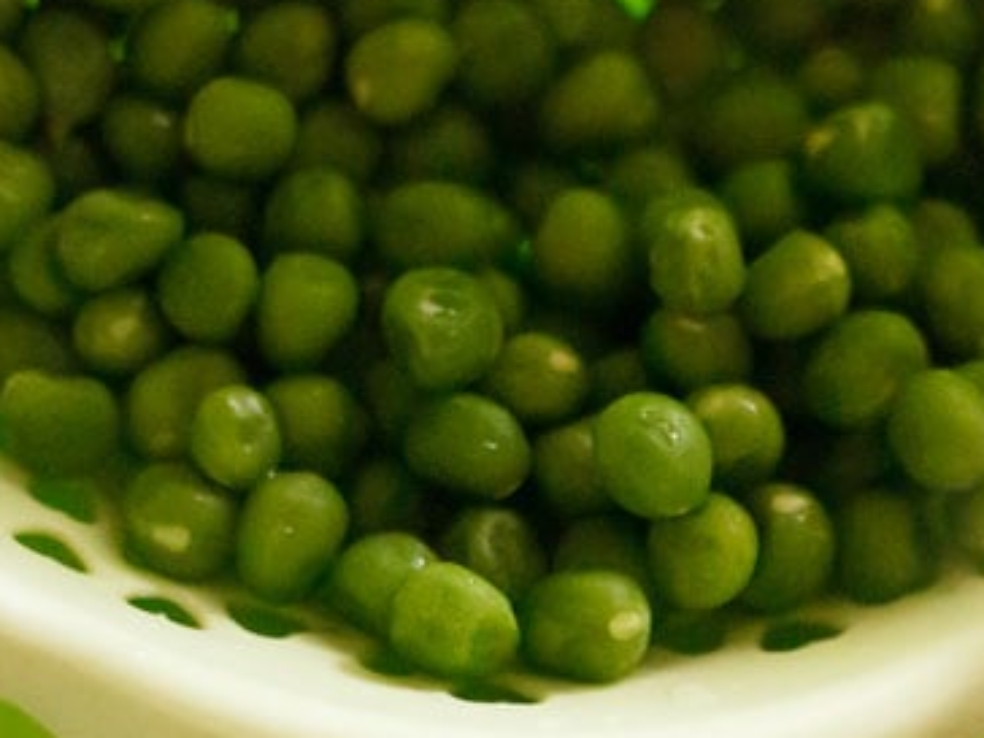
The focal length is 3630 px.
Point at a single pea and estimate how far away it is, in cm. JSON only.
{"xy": [441, 225], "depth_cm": 27.3}
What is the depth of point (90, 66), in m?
0.272
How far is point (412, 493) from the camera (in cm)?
26.8
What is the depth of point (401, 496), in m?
0.268
